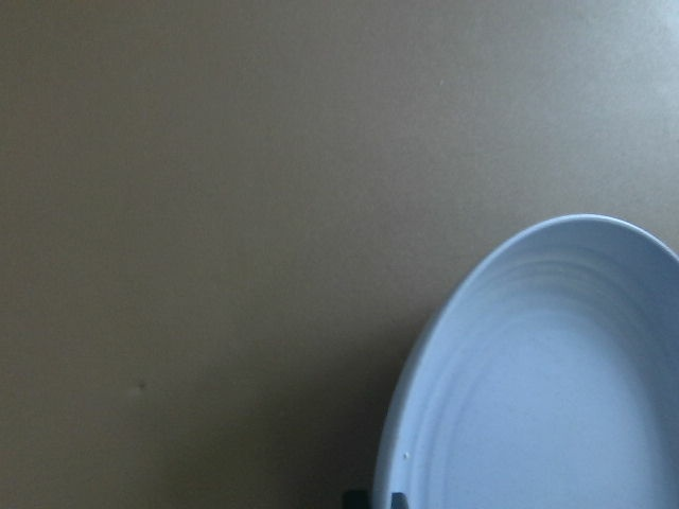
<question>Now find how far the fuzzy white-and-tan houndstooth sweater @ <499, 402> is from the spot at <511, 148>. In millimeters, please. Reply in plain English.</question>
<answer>There isn't a fuzzy white-and-tan houndstooth sweater in this view.</answer>
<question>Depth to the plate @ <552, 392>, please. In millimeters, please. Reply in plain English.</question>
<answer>From where the picture was taken, the plate @ <552, 392> is about 208 millimetres away.</answer>
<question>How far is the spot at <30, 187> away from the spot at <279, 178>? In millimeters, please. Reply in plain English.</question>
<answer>The vector from the spot at <30, 187> to the spot at <279, 178> has a length of 85 millimetres.</answer>
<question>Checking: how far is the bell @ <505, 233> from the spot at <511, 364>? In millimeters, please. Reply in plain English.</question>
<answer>The camera can't see the bell from here.</answer>
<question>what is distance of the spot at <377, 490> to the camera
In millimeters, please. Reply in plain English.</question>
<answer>The camera's distance to the spot at <377, 490> comes out to 158 millimetres.</answer>
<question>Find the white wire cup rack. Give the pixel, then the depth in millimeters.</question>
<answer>This image doesn't seem to have a white wire cup rack in it.</answer>
